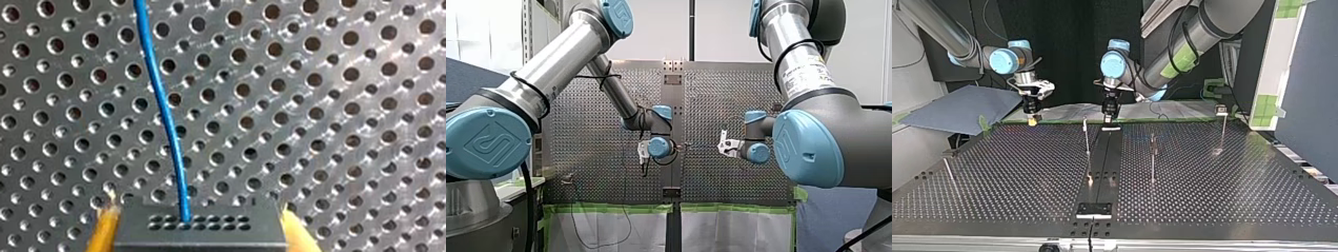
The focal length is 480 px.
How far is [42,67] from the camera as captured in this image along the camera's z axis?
271 mm

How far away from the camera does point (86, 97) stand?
278 millimetres

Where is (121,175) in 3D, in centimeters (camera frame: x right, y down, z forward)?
(-6.3, 3.1, 29.3)

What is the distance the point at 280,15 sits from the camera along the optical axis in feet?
0.865

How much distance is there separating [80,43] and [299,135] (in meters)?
0.137

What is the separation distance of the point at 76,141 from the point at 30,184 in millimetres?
45

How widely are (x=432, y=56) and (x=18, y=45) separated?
0.750 ft

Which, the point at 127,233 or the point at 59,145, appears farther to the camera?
the point at 59,145

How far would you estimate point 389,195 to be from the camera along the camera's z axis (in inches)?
11.94

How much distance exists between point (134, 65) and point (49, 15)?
53 mm

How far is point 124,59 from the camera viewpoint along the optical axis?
26.9 centimetres

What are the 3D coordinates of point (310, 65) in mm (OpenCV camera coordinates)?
(48, -33, 272)

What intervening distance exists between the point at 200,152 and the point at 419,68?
131 mm

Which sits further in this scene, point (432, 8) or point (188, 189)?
point (188, 189)

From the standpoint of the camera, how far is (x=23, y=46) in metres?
0.271

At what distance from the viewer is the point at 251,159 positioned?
0.291 m

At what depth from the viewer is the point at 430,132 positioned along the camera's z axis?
0.287 metres

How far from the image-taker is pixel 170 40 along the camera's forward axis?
266mm

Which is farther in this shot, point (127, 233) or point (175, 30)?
point (175, 30)

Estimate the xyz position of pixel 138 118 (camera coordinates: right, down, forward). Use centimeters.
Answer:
(-5.0, -0.5, 28.0)

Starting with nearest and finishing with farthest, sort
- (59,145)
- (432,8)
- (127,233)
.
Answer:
(127,233) → (432,8) → (59,145)

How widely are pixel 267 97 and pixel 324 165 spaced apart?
56 millimetres

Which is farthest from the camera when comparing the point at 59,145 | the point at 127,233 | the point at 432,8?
the point at 59,145
